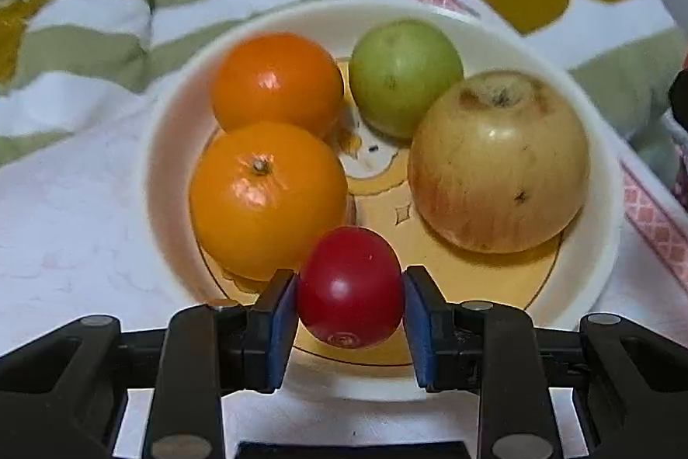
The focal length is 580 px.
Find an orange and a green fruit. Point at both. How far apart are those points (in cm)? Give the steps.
Orange: at (267, 186), depth ≈ 19.6 cm
Green fruit: at (401, 67), depth ≈ 24.3 cm
Offset in the image plane ≈ 6.8 cm
Depth offset = 24.3 - 19.6 = 4.7 cm
Distance = sqrt(offset in the image plane^2 + depth offset^2) = sqrt(6.8^2 + 4.7^2) = 8.3 cm
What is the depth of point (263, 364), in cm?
10.4
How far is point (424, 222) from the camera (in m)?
0.243
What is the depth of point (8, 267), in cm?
22.4
